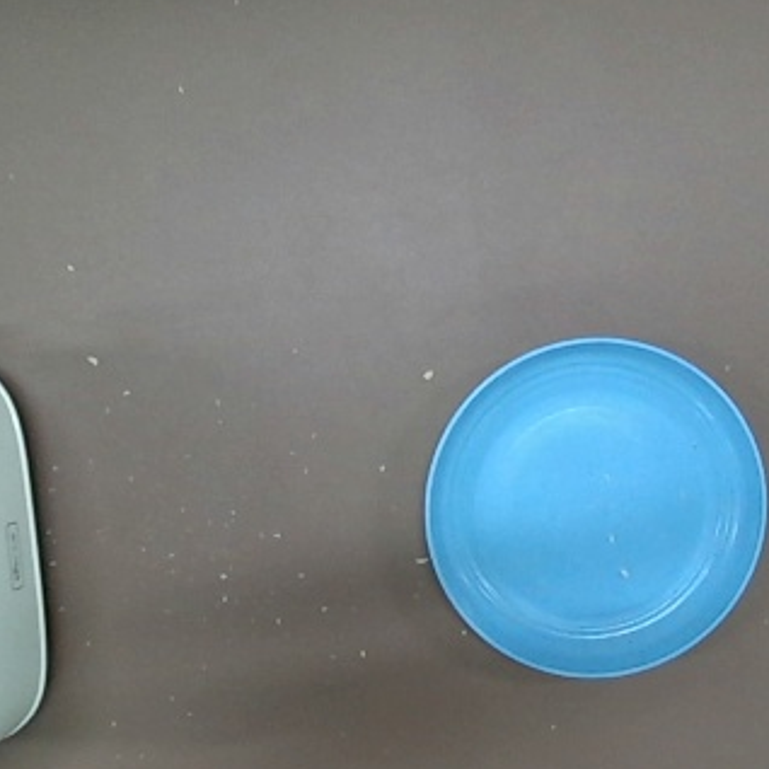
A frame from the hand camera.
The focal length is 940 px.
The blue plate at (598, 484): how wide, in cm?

Around 19.8 cm, I'd say.

